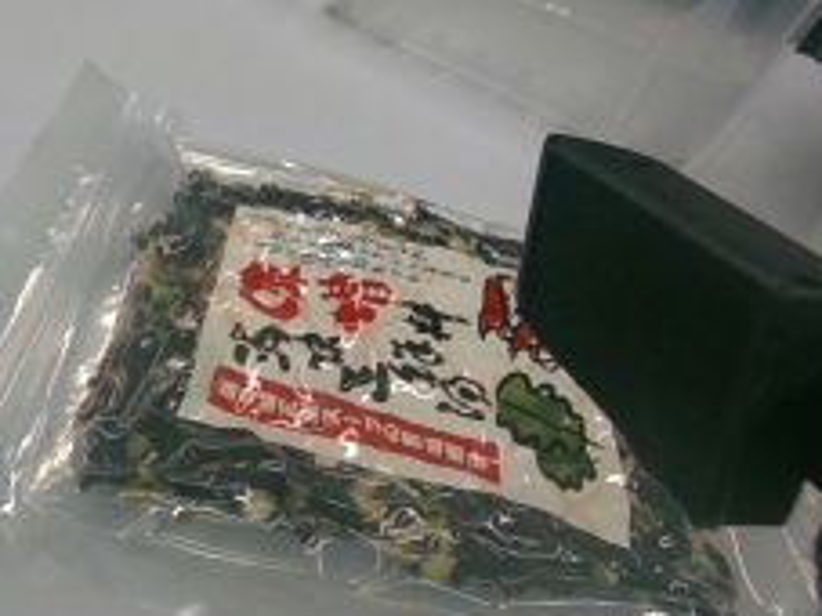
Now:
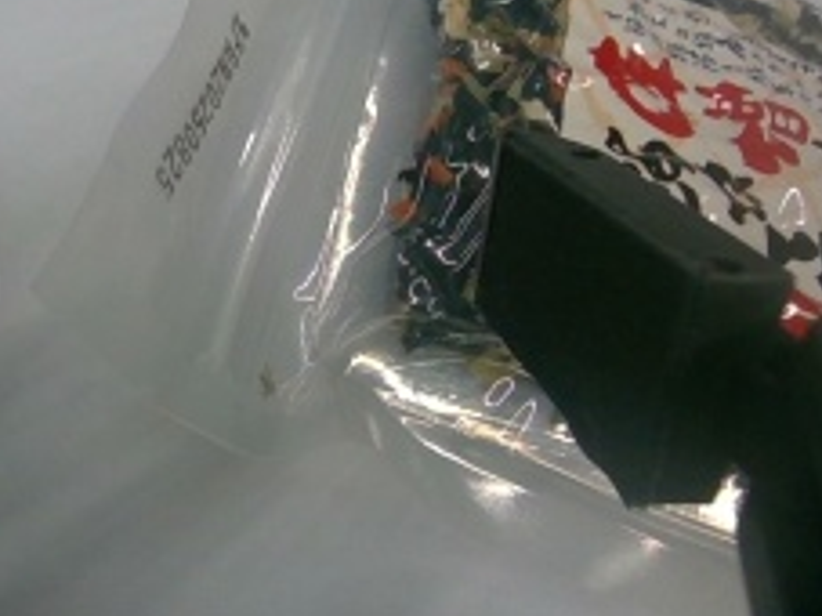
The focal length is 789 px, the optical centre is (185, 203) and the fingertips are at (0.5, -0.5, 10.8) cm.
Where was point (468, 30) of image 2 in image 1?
[152, 276]
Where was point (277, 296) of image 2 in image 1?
out of view
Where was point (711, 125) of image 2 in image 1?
[319, 305]
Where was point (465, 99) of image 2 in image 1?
[142, 323]
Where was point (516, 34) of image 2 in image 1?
[183, 273]
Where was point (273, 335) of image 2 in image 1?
out of view
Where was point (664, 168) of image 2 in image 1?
[267, 343]
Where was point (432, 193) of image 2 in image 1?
[107, 391]
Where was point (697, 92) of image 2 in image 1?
[316, 283]
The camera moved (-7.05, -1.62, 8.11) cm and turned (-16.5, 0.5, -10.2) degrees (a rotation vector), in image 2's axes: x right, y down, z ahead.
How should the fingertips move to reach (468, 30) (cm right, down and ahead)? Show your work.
Match in image 1: (152, 276)
Lens distortion: small
Corrected for the turn = (152, 276) rotated by (16.5, -0.5, 10.2) degrees = (152, 40)
Disparity in x = 152 - 468 = -316 px
Pixels from centre = 152 - 185 = -33 px
Depth = (focal length * move right - pixels from centre * move ahead) / disparity = (789 * (-7.05) - (-33) * 8.11) / (-316) = (-5562.45 - (-267.63)) / (-316) = -5294.82 / (-316) = 16.8 cm
Right of the camera = (x - centre x) * depth / focal length = (468 - 185) * 16.8 / 789 = 6.0 cm
Down from the camera = (y - centre y) * depth / focal length = (30 - 203) * 16.8 / 789 = -3.7 cm
From the fingertips = (right, down, depth) - fingertips = (6.0, -3.7, 16.8) - (0.5, -0.5, 10.8) = (5.5, -3.2, 6.0) cm
Between the fingers? no
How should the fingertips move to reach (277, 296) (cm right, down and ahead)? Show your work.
Match in image 1: out of view, so can't triangulate
Depth: about 13.1 cm
Right of the camera = (x - centre x) * depth / focal length = (277 - 185) * 13.1 / 789 = 1.5 cm
Down from the camera = (y - centre y) * depth / focal length = (296 - 203) * 13.1 / 789 = 1.5 cm
From the fingertips = (right, down, depth) - fingertips = (1.5, 1.5, 13.1) - (0.5, -0.5, 10.8) = (1.0, 2.0, 2.3) cm
Between the fingers? no
